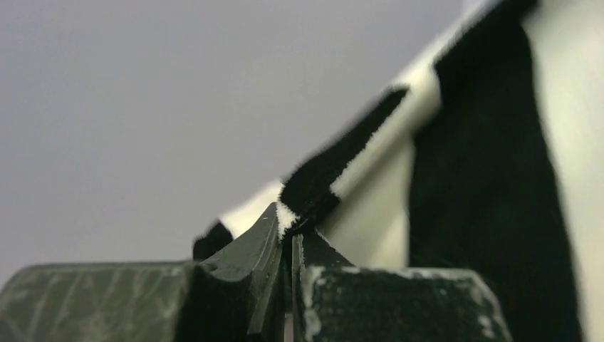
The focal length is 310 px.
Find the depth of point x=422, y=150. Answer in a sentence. From the lens, point x=422, y=150 is about 22.6 cm away.
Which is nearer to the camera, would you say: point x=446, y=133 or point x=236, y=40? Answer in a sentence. Of point x=446, y=133 and point x=236, y=40, the shallower in depth is point x=446, y=133.
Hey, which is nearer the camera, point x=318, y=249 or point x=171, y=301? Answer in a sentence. Weighing point x=318, y=249 against point x=171, y=301 for camera distance, the nearer is point x=171, y=301.
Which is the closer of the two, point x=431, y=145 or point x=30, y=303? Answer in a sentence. The nearer to the camera, of point x=431, y=145 and point x=30, y=303, is point x=30, y=303.
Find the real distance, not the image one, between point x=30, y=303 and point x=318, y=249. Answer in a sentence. Measured in 3D, the distance from point x=30, y=303 to point x=318, y=249 is 6.8 cm.
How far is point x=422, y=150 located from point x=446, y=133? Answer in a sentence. The Euclidean distance from point x=422, y=150 to point x=446, y=133 measures 2.2 cm.
